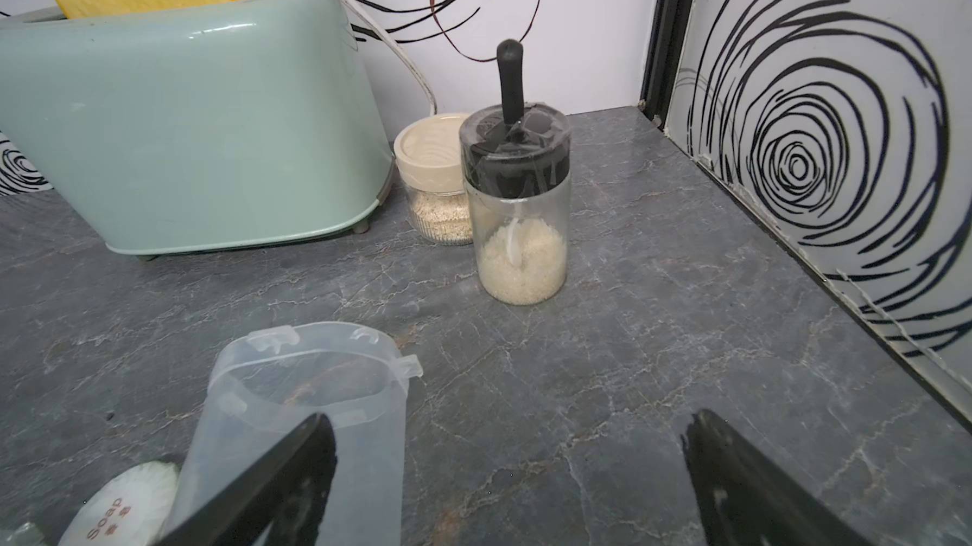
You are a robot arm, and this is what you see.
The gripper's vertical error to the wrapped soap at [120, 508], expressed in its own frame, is 10 cm down.
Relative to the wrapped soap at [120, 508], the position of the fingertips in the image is higher.
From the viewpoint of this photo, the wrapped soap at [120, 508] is 17 cm away.
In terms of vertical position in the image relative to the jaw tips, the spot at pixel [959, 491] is further down.
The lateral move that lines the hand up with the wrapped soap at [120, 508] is 18 cm to the left.
